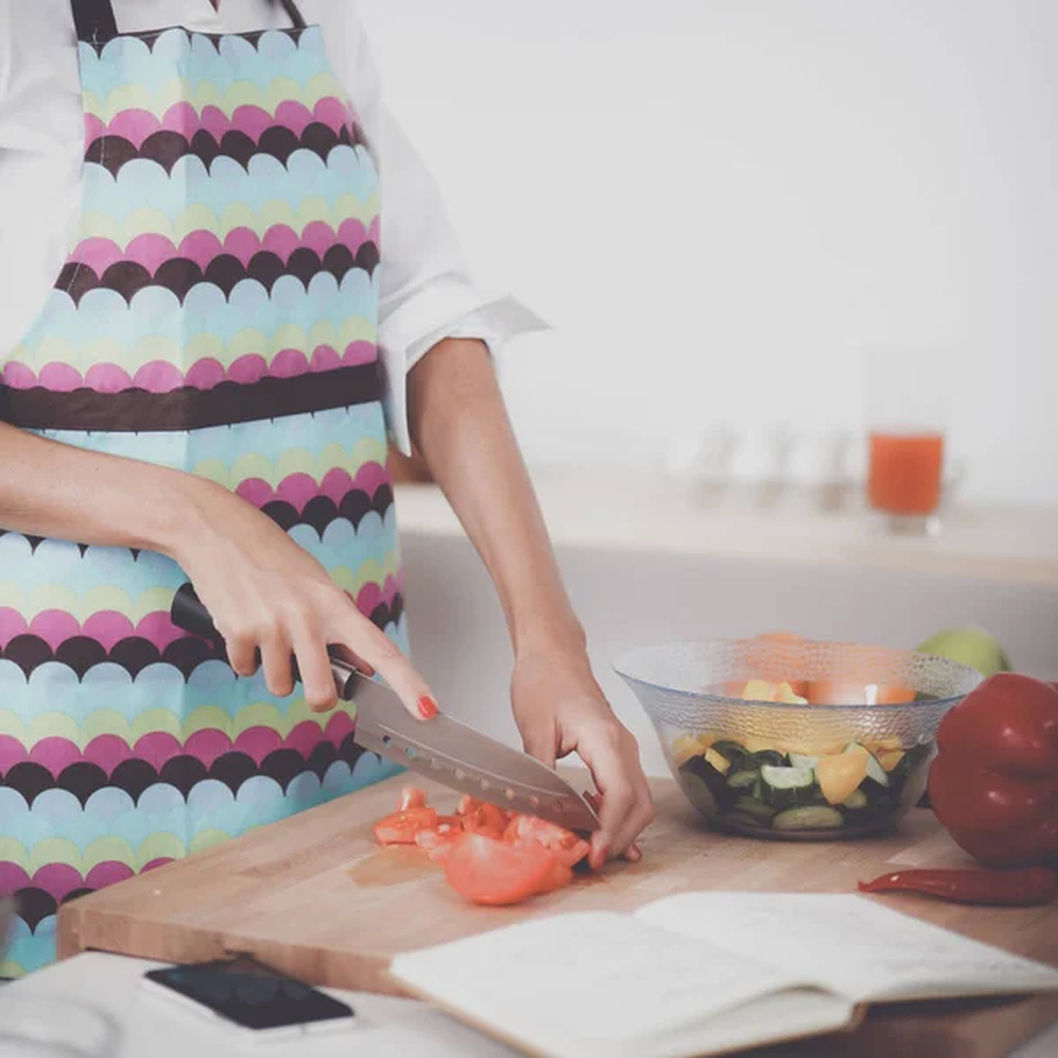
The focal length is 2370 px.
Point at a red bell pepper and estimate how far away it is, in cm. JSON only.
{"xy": [1000, 771], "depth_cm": 136.0}
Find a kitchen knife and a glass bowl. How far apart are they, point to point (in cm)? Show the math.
Kitchen knife: at (436, 743), depth ~ 135.9 cm
Glass bowl: at (797, 729), depth ~ 141.0 cm
Offset in the image plane ~ 21.3 cm
Depth offset = 141.0 - 135.9 = 5.1 cm
Distance = sqrt(offset in the image plane**2 + depth offset**2) = sqrt(21.3**2 + 5.1**2) = 21.9 cm
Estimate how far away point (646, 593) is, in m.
2.106
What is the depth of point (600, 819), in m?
1.377
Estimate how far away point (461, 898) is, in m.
1.306
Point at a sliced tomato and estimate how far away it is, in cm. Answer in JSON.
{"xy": [498, 870], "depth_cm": 128.0}
